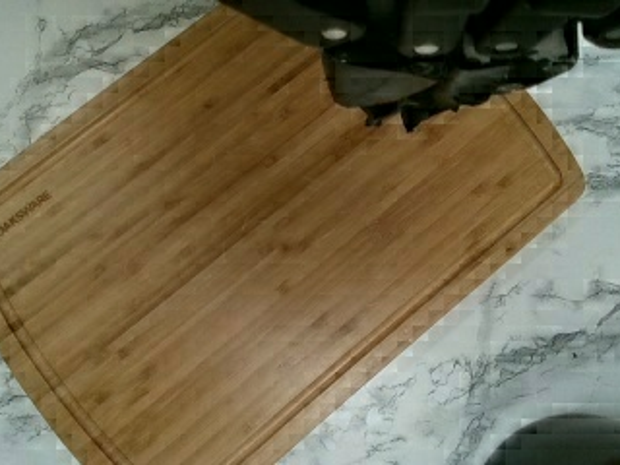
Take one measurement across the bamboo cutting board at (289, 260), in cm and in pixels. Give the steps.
Actual size ≈ 29.7 cm
Opposite edges: (139, 64), (376, 373)
Size in the image = sqrt((376 - 139)^2 + (373 - 64)^2) = 389 px
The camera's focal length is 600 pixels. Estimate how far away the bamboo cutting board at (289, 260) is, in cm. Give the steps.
Depth = focal length * actual size / size in the image = 600 * 29.7 / 389 = 45.8 cm
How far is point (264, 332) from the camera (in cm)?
42.6
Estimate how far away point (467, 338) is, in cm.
43.9
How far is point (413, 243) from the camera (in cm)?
43.6
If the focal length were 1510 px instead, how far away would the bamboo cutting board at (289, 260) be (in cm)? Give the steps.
Depth = focal length * actual size / size in the image = 1510 * 29.7 / 389 = 115.3 cm
